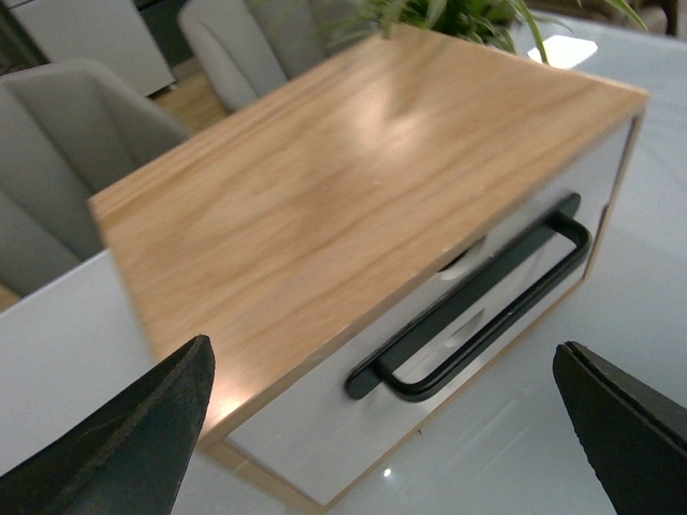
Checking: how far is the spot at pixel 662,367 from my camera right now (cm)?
37.6 cm
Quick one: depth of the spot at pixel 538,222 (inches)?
11.3 in
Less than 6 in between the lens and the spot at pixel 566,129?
nope
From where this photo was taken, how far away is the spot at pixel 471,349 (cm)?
24.7 cm
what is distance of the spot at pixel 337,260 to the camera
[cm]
24.7 cm
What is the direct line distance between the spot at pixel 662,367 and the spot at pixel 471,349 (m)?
0.250 m
